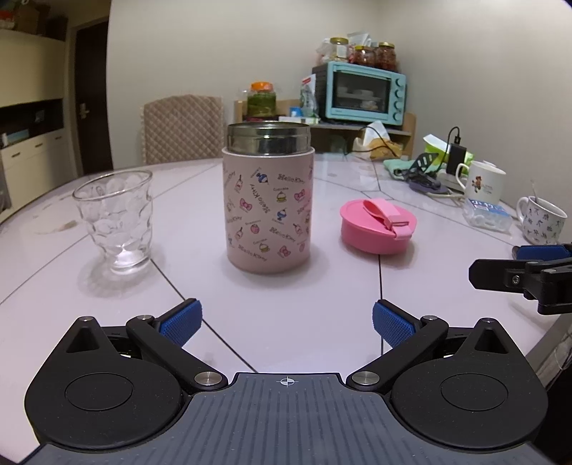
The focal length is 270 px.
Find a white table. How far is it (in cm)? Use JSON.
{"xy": [279, 297], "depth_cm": 21.8}
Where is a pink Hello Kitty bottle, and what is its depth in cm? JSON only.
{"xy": [269, 215], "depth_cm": 21.6}
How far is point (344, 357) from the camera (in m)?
0.164
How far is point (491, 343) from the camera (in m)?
0.069
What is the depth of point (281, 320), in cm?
19.5
